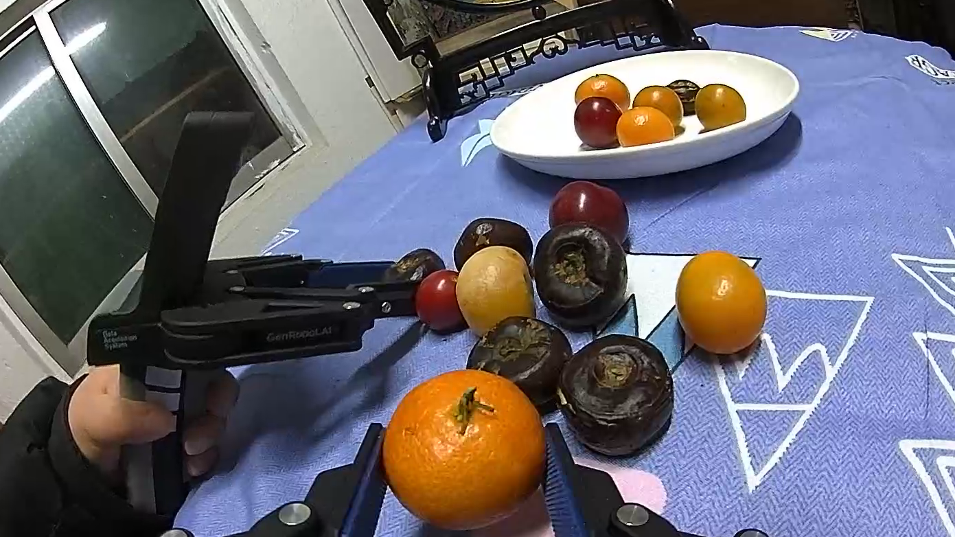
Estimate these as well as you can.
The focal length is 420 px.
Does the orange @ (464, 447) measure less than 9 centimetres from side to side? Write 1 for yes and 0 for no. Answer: 1
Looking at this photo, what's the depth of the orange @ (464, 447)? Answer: Its depth is about 3.9 inches.
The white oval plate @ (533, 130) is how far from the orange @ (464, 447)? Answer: My estimate is 12.7 inches.
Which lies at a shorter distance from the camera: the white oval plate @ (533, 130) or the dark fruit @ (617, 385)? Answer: Pretty sure it's the dark fruit.
